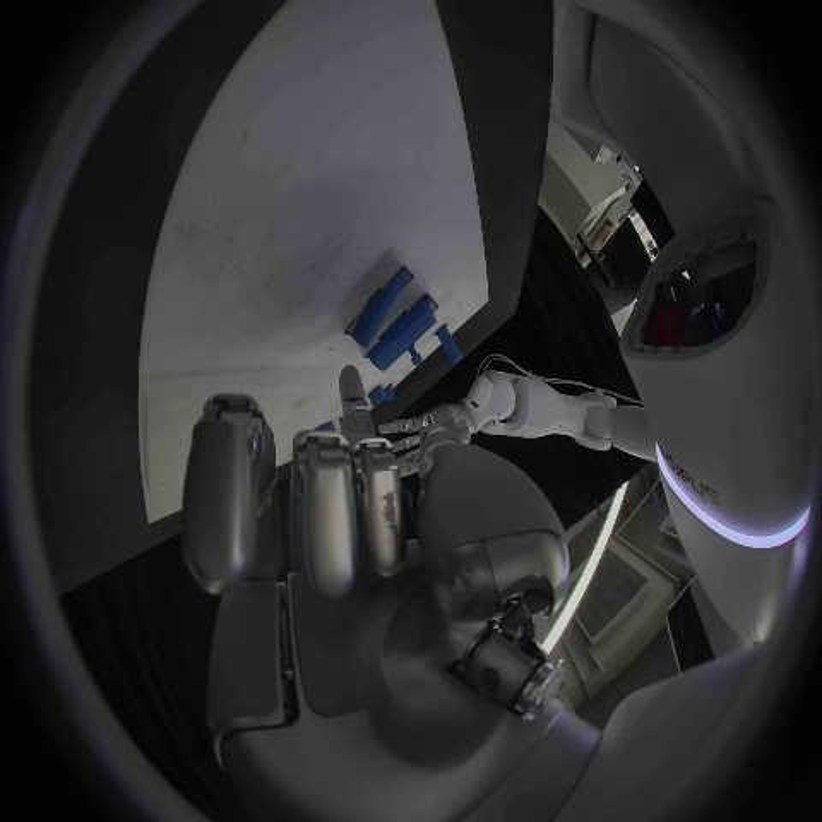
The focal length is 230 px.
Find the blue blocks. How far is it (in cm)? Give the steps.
Position in the image: (396, 327)
Edges: (373, 364), (433, 304)
Apparent span = sqrt((433 - 373)**2 + (364 - 304)**2) = 85 px
Real span ~ 6.5 cm
Depth = focal length * real span / apparent span = 230 * 6.5 / 85 = 17.6 cm
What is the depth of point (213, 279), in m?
0.071
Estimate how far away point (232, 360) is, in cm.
11.2
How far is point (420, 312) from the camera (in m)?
0.174
